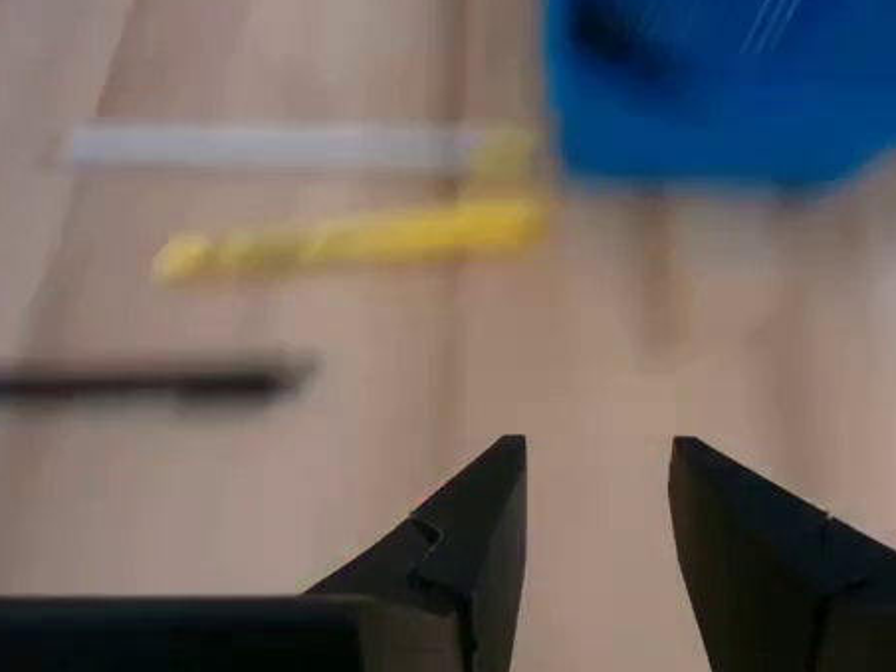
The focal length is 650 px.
Question: If the end effector should aim straight at the yellow pencil seen at (353, 236), what in-plane move is needed (centimeters)?
Answer: 8 cm left and 1 cm up.

Question: In the tool frame, where vertically is the white pencil seen at (282, 145) compared with the gripper's line of pointing (centimeters)?
Answer: 4 cm up.

Question: how far forward along the gripper's pointing direction is the black pen seen at (115, 379) relative to the finger tips
(Unit: centimeters)
Answer: About 9 cm.

Question: In which lateral direction, left or right, does the white pencil seen at (282, 145) sit relative to the gripper?
Answer: Left.

Question: I'm aiming for the black pen seen at (115, 379): left or right from here?
Answer: Left.

Question: Tell me the along-axis distance from the gripper's tips to the yellow pencil seen at (353, 236). (Unit: centimeters)
Answer: About 14 cm.

